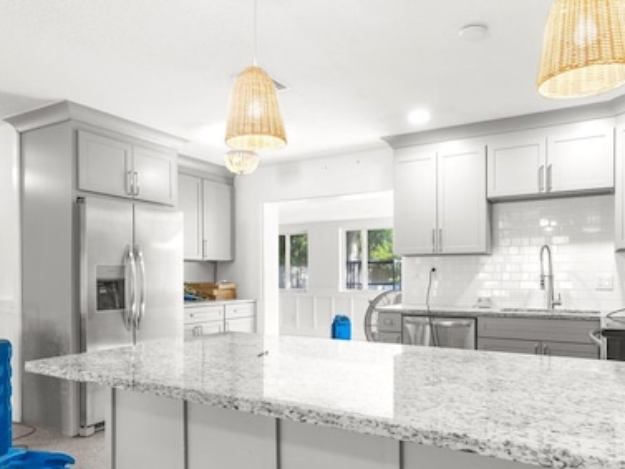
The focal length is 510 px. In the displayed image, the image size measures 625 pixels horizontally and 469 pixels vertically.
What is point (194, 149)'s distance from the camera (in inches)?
214

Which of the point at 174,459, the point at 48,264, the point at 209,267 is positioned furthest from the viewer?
the point at 209,267

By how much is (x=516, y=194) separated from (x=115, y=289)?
3449mm

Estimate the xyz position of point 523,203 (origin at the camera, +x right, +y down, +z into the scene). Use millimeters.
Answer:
(1889, -272, 4534)

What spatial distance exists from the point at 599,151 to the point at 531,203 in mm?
716

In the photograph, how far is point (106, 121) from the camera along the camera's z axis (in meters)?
4.34

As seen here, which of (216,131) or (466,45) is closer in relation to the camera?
(466,45)

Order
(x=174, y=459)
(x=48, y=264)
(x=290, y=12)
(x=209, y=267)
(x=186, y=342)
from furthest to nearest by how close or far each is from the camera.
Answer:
1. (x=209, y=267)
2. (x=48, y=264)
3. (x=290, y=12)
4. (x=186, y=342)
5. (x=174, y=459)

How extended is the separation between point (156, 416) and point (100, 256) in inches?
104

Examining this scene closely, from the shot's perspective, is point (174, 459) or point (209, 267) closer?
point (174, 459)

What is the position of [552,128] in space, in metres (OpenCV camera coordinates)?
(1.95, -0.85, 4.15)

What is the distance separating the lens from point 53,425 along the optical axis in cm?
403

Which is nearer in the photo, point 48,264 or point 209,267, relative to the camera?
point 48,264

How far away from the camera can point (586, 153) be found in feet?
13.2

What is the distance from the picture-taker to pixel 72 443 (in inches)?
146

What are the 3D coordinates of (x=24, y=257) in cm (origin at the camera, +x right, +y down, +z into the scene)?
(-241, 21, 438)

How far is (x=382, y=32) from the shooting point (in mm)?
2849

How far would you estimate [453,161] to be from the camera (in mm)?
4577

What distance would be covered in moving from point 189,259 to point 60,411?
6.95 ft

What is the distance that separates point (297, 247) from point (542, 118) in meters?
5.90

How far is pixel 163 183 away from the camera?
491cm

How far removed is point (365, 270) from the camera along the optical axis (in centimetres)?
881

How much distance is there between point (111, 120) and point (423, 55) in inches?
104
